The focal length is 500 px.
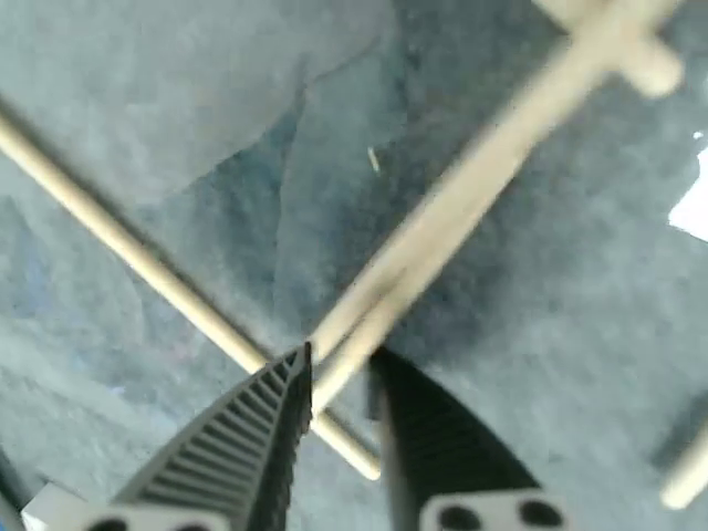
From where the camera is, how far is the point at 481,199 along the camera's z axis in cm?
8.6

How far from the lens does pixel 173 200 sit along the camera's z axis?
0.395ft

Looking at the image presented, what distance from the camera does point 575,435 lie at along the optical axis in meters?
0.112

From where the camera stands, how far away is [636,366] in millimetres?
95

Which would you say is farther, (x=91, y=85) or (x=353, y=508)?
(x=353, y=508)

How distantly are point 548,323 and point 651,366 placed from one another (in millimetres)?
20

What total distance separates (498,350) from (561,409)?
2.0 centimetres

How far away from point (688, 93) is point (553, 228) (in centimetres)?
2.7

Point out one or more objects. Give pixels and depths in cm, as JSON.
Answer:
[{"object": "chopstick", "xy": [477, 188], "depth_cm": 8.5}]

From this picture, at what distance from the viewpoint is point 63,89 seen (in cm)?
11.0

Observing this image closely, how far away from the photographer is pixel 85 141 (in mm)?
118

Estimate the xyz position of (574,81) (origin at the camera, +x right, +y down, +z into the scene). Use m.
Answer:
(0.031, -0.026, 0.070)

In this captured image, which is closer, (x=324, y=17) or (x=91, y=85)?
(x=324, y=17)

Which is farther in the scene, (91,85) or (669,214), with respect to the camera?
(91,85)

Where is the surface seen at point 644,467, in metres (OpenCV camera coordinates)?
(0.064, 0.044, 0.109)

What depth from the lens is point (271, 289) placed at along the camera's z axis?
124 mm

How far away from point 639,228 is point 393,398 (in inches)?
2.16

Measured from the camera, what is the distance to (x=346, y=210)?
100 mm
